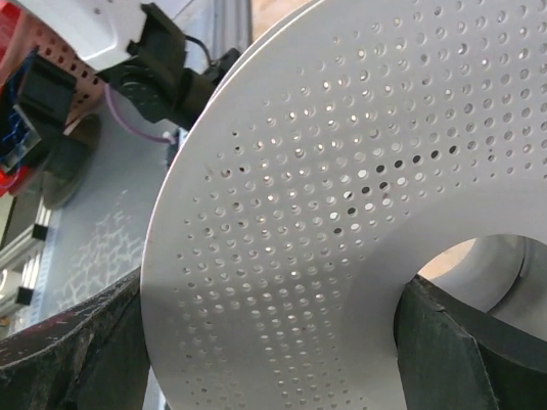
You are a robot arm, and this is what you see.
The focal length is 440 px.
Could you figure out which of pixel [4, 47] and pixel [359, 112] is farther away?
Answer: Pixel [4, 47] is further.
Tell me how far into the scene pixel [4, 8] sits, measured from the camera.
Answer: Roughly 29.9 in.
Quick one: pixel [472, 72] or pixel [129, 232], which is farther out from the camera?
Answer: Looks like pixel [129, 232].
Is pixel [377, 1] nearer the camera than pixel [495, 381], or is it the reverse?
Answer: Pixel [495, 381] is nearer.
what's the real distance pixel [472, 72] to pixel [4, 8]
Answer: Approximately 34.6 in.
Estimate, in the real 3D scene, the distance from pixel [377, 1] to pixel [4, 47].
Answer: It comes to 34.5 in.
